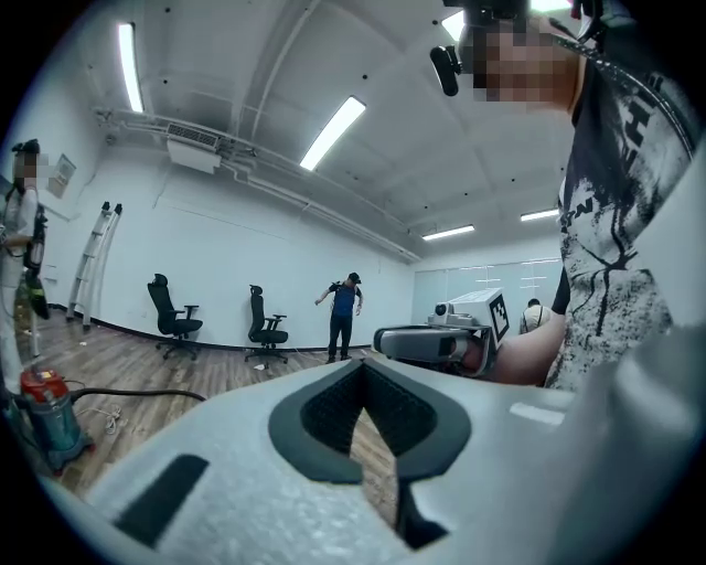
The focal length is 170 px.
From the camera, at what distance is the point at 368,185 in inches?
136.90

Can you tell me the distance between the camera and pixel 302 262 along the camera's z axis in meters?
3.171

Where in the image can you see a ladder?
(93, 265)

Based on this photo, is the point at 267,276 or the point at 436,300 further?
the point at 436,300

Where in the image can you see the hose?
(138,391)

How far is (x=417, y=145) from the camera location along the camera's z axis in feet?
7.442

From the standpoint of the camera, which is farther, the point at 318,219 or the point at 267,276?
the point at 318,219

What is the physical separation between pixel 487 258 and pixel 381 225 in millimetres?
2778

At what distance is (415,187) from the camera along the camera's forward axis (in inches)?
128.31

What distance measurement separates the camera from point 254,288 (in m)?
2.338

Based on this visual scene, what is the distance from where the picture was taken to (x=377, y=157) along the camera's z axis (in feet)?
8.755

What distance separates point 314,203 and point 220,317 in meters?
2.494

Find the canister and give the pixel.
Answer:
[41,417]

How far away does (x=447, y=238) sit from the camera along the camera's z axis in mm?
4430

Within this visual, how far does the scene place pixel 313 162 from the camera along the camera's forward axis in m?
1.903

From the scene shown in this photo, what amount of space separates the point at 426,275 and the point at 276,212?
4.181 metres

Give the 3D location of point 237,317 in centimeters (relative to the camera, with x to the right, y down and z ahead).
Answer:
(-201.4, 66.9, 238.8)

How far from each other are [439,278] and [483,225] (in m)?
1.856

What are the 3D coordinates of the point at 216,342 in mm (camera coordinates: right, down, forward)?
(-2312, 1069, 2136)

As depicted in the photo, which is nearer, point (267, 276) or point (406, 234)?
point (267, 276)
